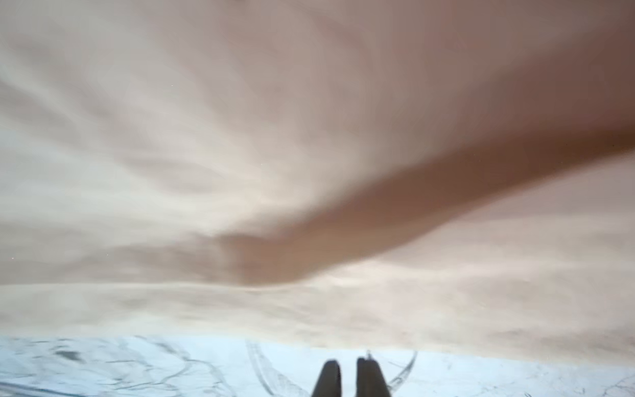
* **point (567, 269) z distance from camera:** 0.11 m
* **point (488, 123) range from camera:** 0.08 m
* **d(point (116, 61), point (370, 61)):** 0.06 m
